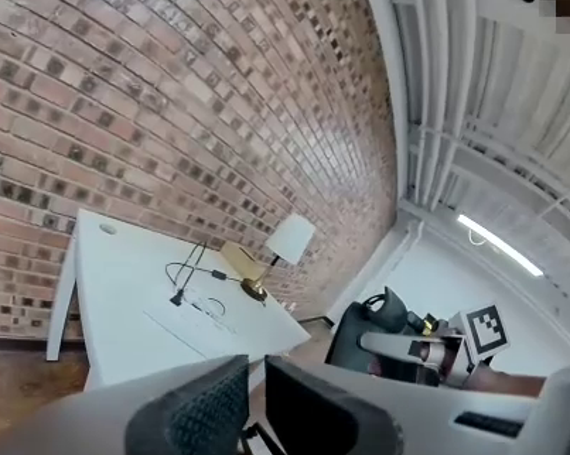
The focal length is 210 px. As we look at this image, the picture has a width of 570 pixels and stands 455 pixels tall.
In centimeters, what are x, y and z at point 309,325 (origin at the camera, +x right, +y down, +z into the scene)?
(40.8, 154.6, 317.1)

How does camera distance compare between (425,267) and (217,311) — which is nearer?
(217,311)

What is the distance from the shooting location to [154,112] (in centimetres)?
56.2

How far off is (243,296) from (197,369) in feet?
2.42

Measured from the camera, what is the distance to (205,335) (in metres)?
0.43

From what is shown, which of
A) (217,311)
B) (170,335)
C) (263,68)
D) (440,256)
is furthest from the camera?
(440,256)

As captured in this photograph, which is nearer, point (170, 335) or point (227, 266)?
point (170, 335)

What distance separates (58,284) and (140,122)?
644 millimetres

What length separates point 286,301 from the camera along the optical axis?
2.11 m

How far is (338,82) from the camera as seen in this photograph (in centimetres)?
107.2

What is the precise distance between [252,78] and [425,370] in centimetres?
96.3

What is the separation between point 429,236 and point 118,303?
4.30 m

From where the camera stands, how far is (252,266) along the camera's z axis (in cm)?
95.7

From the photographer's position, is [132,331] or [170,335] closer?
[132,331]

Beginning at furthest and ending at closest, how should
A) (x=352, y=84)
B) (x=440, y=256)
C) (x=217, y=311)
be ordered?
(x=440, y=256) > (x=352, y=84) > (x=217, y=311)

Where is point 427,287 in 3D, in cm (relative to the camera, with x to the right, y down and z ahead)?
(247.3, 96.0, 328.6)

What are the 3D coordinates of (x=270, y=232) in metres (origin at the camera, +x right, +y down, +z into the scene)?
(-0.086, 0.029, 1.317)

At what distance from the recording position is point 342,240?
7.630 feet

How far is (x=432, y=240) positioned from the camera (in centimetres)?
347.2

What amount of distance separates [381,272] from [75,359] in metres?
4.05

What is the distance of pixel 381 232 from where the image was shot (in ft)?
11.54

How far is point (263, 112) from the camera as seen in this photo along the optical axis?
856mm

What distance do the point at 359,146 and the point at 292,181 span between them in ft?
2.38
